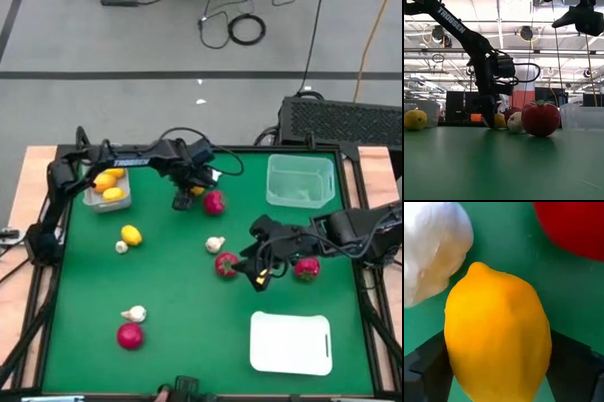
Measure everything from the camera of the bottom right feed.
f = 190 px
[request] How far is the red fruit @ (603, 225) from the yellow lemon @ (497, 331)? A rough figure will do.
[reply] 50 mm
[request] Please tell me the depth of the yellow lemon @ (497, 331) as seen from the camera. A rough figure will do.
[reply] 73 mm
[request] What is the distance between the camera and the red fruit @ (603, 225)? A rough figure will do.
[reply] 64 mm
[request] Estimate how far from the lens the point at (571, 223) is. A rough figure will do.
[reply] 68 mm
